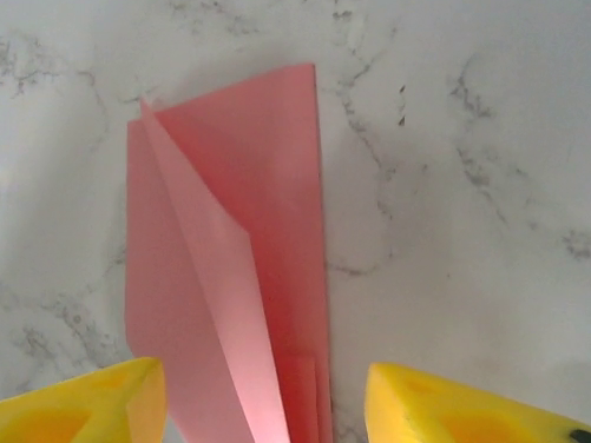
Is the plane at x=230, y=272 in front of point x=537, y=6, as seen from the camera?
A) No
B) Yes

A

